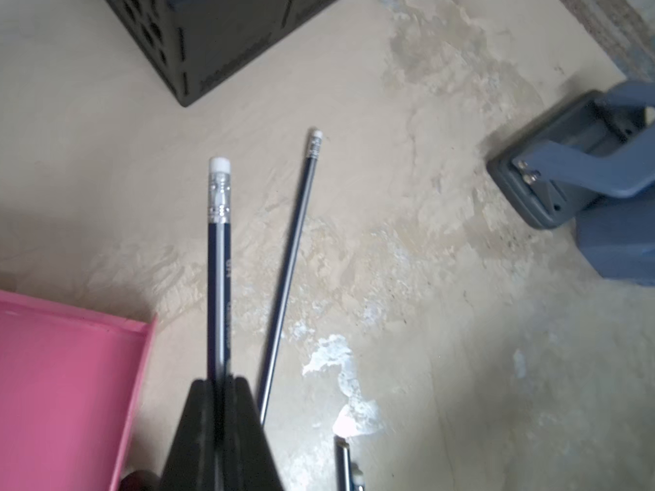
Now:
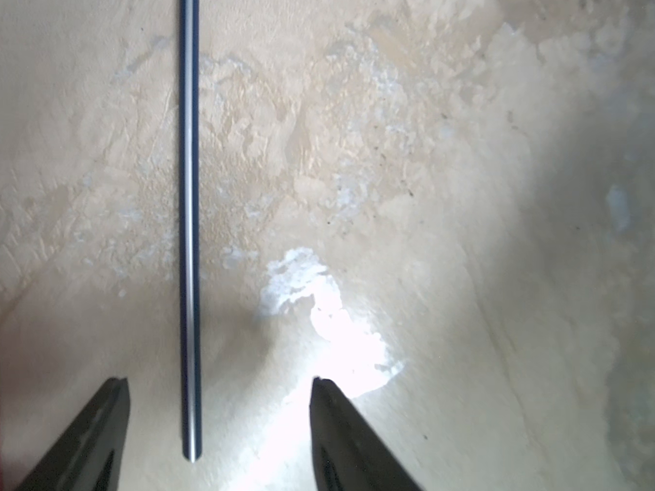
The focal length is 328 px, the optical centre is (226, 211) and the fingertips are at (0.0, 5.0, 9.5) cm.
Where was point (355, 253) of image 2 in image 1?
[369, 347]
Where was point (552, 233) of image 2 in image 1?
[481, 367]
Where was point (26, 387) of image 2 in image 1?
[161, 372]
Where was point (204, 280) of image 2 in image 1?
[282, 338]
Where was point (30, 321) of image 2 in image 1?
[177, 334]
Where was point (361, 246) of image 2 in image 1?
[373, 344]
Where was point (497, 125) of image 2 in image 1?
[457, 296]
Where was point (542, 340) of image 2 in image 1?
[469, 433]
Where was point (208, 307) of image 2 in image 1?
[280, 354]
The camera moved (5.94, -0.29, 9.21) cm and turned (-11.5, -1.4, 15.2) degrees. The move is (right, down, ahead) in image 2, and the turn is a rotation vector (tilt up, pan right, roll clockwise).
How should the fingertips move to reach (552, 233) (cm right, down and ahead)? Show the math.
Same point in image 1: (481, 367)
Lens distortion: small
Corrected for the turn = (481, 367) rotated by (11.5, 1.4, -15.2) degrees = (503, 226)
Disparity in x = 503 - 552 = -49 px
Pixels from centre = 503 - 226 = 277 px
Depth = (focal length * move right - pixels from centre * move ahead) / disparity = (328 * 5.94 - 277 * 9.21) / (-49) = (1948.32 - 2551.17) / (-49) = -602.85 / (-49) = 12.3 cm
Right of the camera = (x - centre x) * depth / focal length = (552 - 226) * 12.3 / 328 = 12.2 cm
Down from the camera = (y - centre y) * depth / focal length = (233 - 211) * 12.3 / 328 = 0.8 cm
From the fingertips = (right, down, depth) - fingertips = (12.2, 0.8, 12.3) - (0.0, 5.0, 9.5) = (12.2, -4.2, 2.8) cm
Between the fingers? no
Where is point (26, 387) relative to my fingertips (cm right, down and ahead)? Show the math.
Same point in image 1: (161, 372)
Lens distortion: small
Corrected for the turn = (161, 372) rotated by (11.5, 1.4, -15.2) degrees = (206, 306)
Disparity in x = 206 - 26 = 180 px
Pixels from centre = 206 - 226 = -20 px
Depth = (focal length * move right - pixels from centre * move ahead) / disparity = (328 * 5.94 - (-20) * 9.21) / 180 = (1948.32 - (-184.2)) / 180 = 2132.52 / 180 = 11.8 cm
Right of the camera: about -7.2 cm
Down from the camera: about 5.9 cm
From the fingertips = (right, down, depth) - fingertips = (-7.2, 5.9, 11.8) - (0.0, 5.0, 9.5) = (-7.2, 0.9, 2.3) cm
Between the fingers? no
